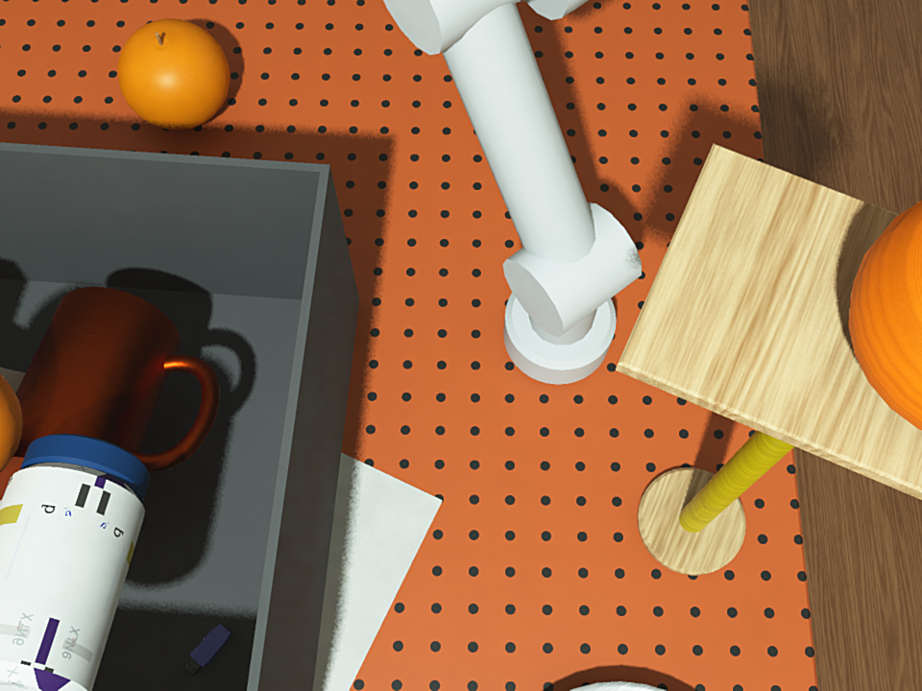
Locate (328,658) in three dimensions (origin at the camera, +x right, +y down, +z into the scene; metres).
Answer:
(-0.076, 0.180, 0.608)

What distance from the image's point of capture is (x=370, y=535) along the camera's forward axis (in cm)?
63.4

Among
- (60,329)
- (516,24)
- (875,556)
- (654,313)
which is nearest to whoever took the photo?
(654,313)

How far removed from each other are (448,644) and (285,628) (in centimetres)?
14.2

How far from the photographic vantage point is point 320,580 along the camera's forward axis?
0.601 metres

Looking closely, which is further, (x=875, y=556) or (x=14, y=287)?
(x=875, y=556)

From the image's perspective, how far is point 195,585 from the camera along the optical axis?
24.39 inches

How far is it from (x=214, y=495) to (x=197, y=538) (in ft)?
0.090

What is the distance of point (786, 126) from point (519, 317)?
41.23 inches

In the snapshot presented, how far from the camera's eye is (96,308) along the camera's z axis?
0.579 metres

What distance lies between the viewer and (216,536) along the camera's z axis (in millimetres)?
630

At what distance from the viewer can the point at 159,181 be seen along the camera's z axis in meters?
0.550

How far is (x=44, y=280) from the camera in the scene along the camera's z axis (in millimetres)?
687

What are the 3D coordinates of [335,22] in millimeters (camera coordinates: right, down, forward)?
(-91, -235, 767)

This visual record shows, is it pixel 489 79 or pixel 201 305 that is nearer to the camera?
pixel 489 79

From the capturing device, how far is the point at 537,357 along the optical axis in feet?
2.095

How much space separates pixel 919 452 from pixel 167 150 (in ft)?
1.811
